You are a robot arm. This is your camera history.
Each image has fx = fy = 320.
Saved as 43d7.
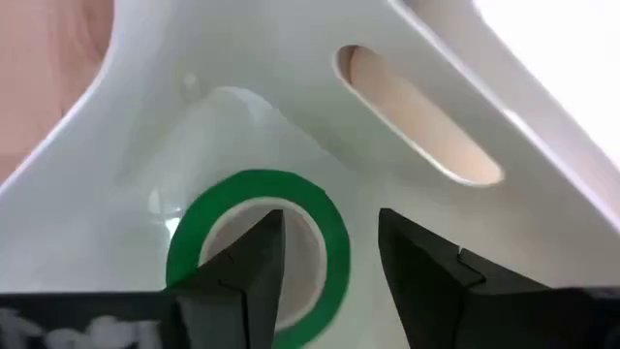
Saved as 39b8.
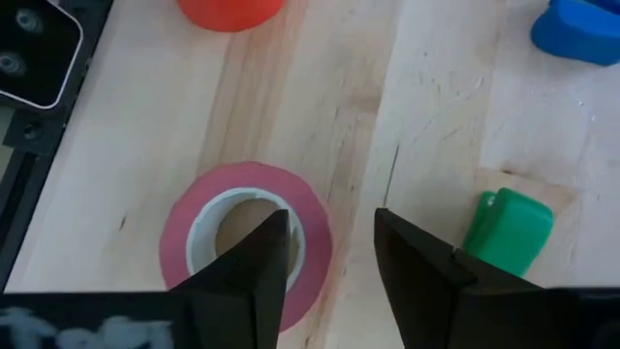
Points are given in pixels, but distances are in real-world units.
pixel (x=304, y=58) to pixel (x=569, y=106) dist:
12 centimeters
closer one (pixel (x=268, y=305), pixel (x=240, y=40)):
Pixel (x=268, y=305)
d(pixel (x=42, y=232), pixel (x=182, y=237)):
7 centimeters
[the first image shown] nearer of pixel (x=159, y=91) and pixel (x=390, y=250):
Pixel (x=390, y=250)
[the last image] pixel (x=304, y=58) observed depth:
14 centimeters
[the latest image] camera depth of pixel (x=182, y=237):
12 centimeters
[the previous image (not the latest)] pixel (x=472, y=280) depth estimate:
6 centimeters
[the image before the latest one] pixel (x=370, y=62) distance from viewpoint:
11 centimeters
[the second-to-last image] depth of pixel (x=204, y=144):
13 centimeters
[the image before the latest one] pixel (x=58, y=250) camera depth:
11 centimeters
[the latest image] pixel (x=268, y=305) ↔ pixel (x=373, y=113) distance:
9 centimeters
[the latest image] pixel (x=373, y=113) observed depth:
14 centimeters
